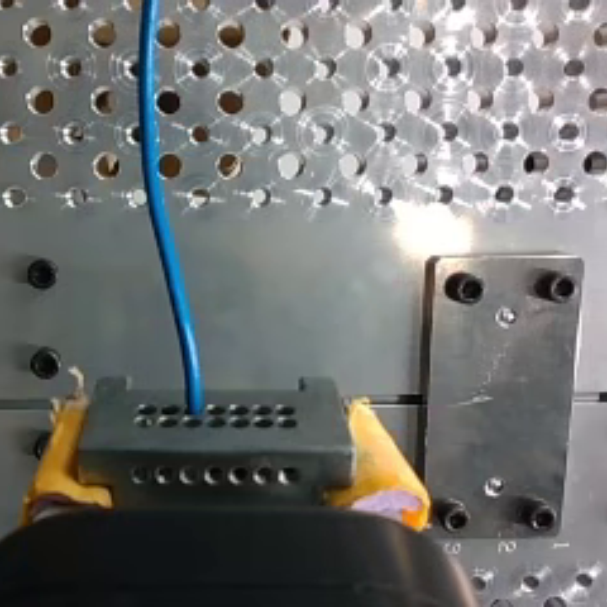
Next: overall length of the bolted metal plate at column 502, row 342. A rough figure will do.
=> 98mm, roughly.
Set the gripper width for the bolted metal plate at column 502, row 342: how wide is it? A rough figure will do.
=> Maybe 49mm.
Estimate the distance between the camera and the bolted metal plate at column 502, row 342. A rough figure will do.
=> Roughly 258mm.
